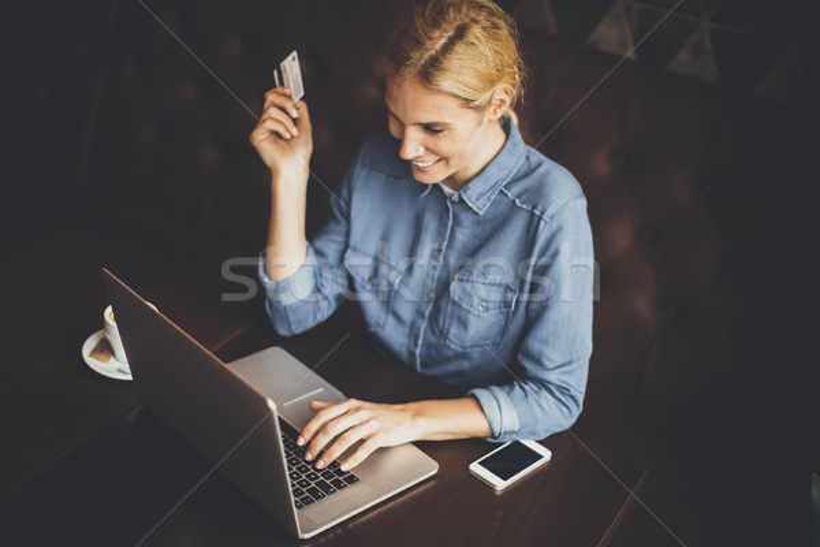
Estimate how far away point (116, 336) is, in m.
0.948
